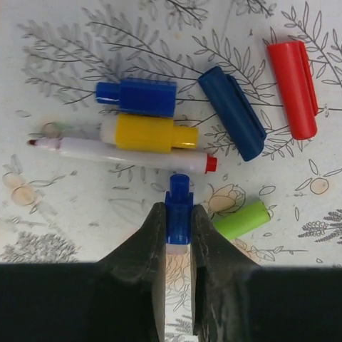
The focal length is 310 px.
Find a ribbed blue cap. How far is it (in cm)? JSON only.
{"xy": [137, 97], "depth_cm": 12.6}
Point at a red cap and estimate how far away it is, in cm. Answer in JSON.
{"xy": [293, 88], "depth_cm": 12.3}
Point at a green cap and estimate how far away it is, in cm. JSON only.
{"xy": [242, 219], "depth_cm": 15.2}
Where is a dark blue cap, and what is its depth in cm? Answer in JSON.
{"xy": [232, 113], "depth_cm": 12.8}
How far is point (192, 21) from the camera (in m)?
0.122
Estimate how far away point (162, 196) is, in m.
0.158
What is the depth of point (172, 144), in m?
0.133
